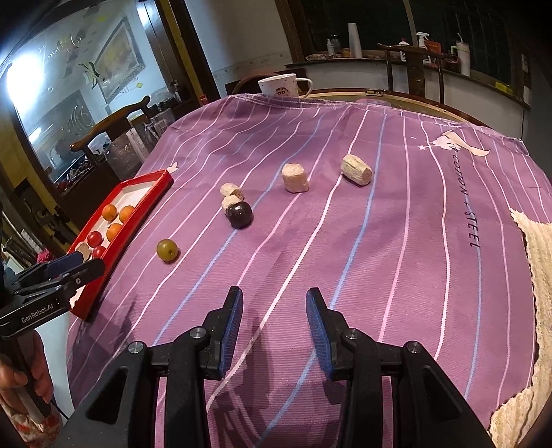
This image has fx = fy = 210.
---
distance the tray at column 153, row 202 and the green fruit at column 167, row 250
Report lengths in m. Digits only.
0.152
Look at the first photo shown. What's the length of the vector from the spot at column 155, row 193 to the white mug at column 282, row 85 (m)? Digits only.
0.387
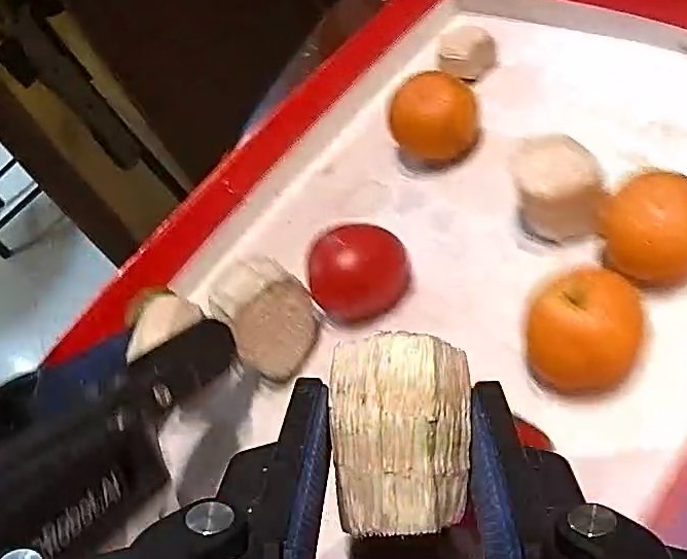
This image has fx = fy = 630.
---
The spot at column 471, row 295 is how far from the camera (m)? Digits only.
0.203
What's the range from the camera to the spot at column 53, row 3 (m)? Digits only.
0.975
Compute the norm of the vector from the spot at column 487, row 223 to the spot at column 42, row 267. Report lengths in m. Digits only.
1.843
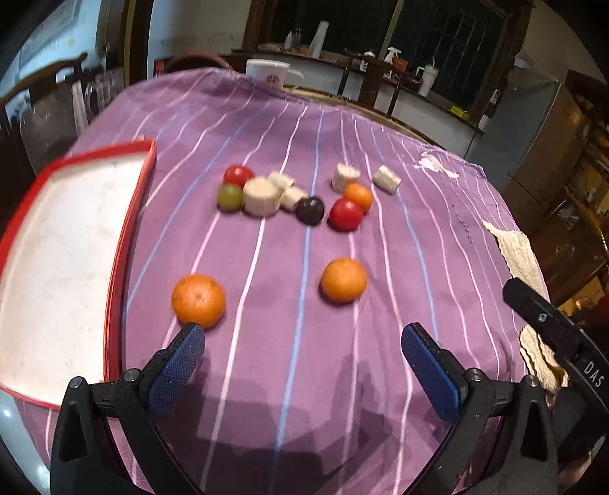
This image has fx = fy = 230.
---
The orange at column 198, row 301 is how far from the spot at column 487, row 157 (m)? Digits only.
1.904
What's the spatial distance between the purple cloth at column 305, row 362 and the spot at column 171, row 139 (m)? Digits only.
0.340
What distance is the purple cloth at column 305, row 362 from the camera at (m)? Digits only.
0.145
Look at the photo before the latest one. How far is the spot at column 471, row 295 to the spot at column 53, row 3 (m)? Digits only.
1.079
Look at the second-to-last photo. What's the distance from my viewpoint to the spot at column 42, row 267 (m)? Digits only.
1.783
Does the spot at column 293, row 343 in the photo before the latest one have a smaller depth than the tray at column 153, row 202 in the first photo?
yes
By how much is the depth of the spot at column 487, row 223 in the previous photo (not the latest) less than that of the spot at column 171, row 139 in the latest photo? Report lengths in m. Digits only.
0.059
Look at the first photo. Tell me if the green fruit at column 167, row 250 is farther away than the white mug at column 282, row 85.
no
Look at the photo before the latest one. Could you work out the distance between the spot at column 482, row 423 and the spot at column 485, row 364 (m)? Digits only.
0.080
